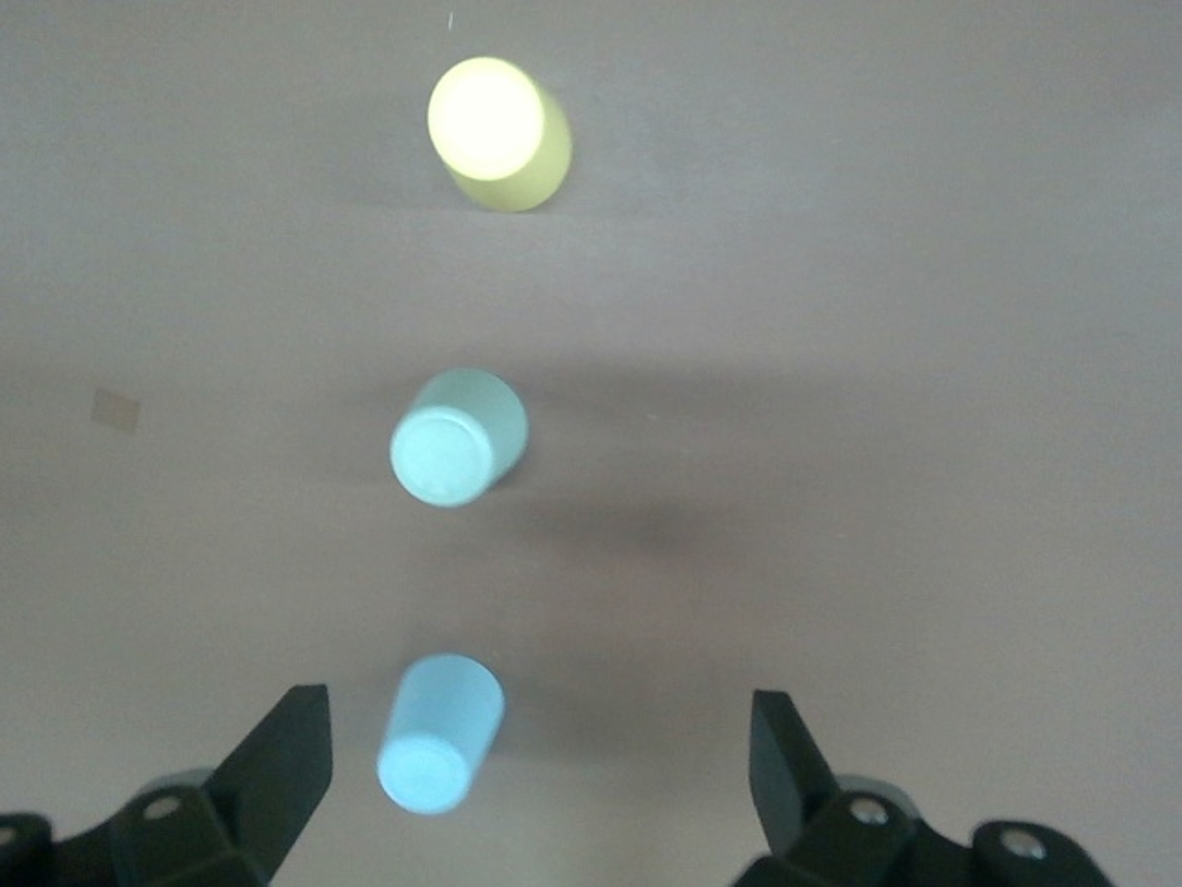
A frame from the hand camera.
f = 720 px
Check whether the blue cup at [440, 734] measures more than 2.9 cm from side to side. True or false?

true

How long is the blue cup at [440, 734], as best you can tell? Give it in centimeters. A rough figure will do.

10 cm

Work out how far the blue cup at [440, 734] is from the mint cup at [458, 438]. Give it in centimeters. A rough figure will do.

19 cm

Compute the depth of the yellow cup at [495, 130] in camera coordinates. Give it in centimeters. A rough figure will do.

34 cm

